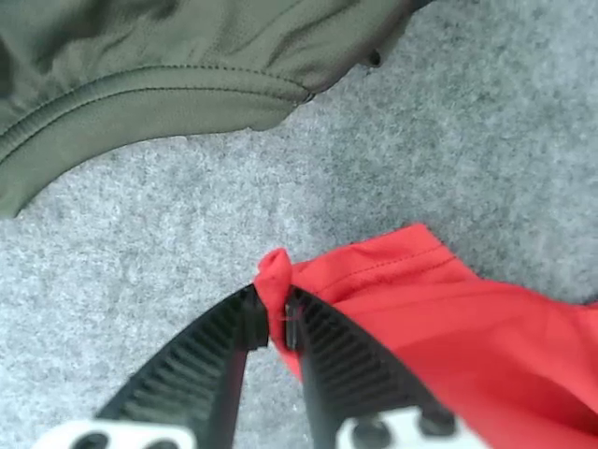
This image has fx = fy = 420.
<question>The dark olive shirt near (141, 65) and pixel (261, 226): how much farther off is the second one?</question>
<answer>26 millimetres</answer>
<question>Pixel (298, 333) and the red shirt near (439, 309): how much farther off is the second one?</question>
<answer>53 millimetres</answer>
<question>How far back from the lens is pixel (59, 369)?</question>
<answer>203 millimetres</answer>
<question>What's the z-distance of pixel (402, 185) from the camera?</question>
<answer>181 millimetres</answer>
<question>I want to know how far pixel (219, 107) is from the camera.</question>
<answer>160 millimetres</answer>
